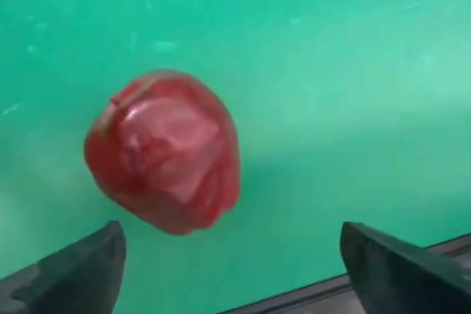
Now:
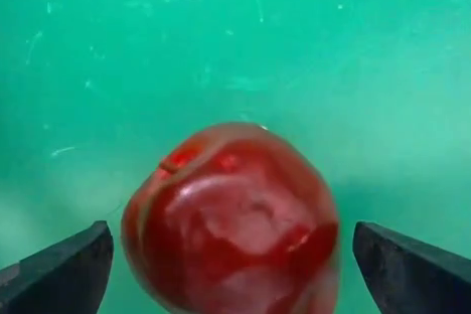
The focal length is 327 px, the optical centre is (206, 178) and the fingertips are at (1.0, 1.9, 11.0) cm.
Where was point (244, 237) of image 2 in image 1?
[174, 137]
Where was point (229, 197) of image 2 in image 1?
[163, 112]
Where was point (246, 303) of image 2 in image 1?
[180, 183]
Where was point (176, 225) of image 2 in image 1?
[128, 134]
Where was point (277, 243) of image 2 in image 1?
[196, 140]
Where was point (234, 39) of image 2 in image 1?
[153, 11]
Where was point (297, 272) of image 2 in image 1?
[210, 159]
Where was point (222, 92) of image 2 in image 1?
[147, 54]
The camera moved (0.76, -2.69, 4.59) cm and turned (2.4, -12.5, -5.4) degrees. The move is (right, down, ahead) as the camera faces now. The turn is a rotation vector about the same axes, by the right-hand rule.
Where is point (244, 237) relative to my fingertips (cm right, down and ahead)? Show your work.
In image 1: (174, 137)
Lens distortion: small
Corrected for the turn = (174, 137) rotated by (-2.4, 12.5, 5.4) degrees = (249, 151)
Parallax in y = 151 − 237 = -86 px
Pixels from centre = 151 − 178 = -27 px
Depth = (focal length × move down − pixels from centre × move ahead) / parallax = (327 × (-2.69) − (-27) × 4.59) / (-86) = (-879.63 − (-123.93)) / (-86) = -755.7 / (-86) = 8.8 cm
Right of the camera = (x − centre x) × depth / focal length = (244 − 206) × 8.8 / 327 = 1.0 cm
Down from the camera = (y − centre y) × depth / focal length = (237 − 178) × 8.8 / 327 = 1.6 cm
Offset = (right, down, depth) − fingertips = (1.0, 1.6, 8.8) − (1.0, 1.9, 11.0) = (0.0, -0.3, -2.2) cm
Between the fingers? maybe
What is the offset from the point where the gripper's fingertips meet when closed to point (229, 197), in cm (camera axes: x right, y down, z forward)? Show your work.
In image 1: (163, 112)
Lens distortion: small
Corrected for the turn = (163, 112) rotated by (-2.4, 12.5, 5.4) degrees = (240, 126)
Parallax in y = 126 − 197 = -71 px
Pixels from centre = 126 − 178 = -52 px
Depth = (focal length × move down − pixels from centre × move ahead) / parallax = (327 × (-2.69) − (-52) × 4.59) / (-71) = (-879.63 − (-238.68)) / (-71) = -640.95 / (-71) = 9.0 cm
Right of the camera = (x − centre x) × depth / focal length = (229 − 206) × 9.0 / 327 = 0.6 cm
Down from the camera = (y − centre y) × depth / focal length = (197 − 178) × 9.0 / 327 = 0.5 cm
Offset = (right, down, depth) − fingertips = (0.6, 0.5, 9.0) − (1.0, 1.9, 11.0) = (-0.4, -1.4, -2.0) cm
Between the fingers? no
